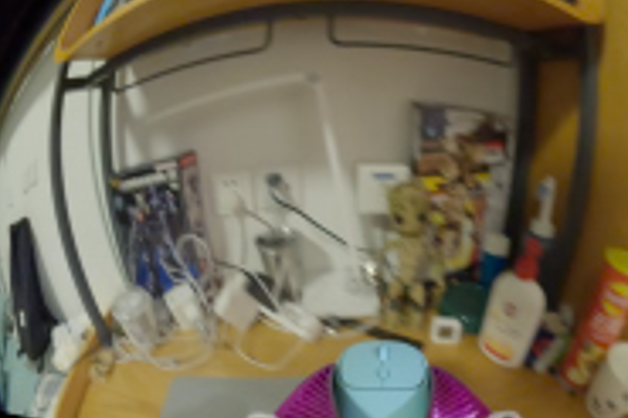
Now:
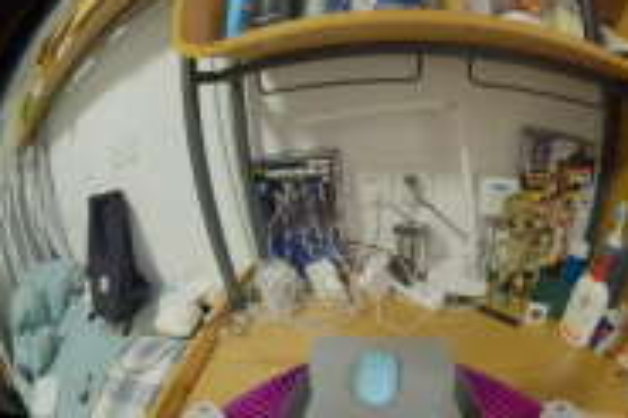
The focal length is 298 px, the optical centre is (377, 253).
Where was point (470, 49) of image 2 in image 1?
[331, 6]
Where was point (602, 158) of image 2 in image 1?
[517, 131]
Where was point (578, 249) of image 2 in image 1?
[495, 245]
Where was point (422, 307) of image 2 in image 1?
[294, 336]
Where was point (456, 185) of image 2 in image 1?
[331, 181]
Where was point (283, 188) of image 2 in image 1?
[136, 201]
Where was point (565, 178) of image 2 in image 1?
[468, 157]
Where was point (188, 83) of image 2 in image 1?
[56, 91]
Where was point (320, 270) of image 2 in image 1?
[179, 296]
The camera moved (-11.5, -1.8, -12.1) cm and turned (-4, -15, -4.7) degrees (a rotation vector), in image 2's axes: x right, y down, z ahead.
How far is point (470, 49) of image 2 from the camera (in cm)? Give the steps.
Match in image 1: (331, 6)
Lens distortion: too large to triangulate
Depth ≈ 38.9 cm
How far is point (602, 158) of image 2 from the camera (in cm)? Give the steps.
Match in image 1: (517, 131)
Lens distortion: too large to triangulate
Depth ≈ 52.8 cm
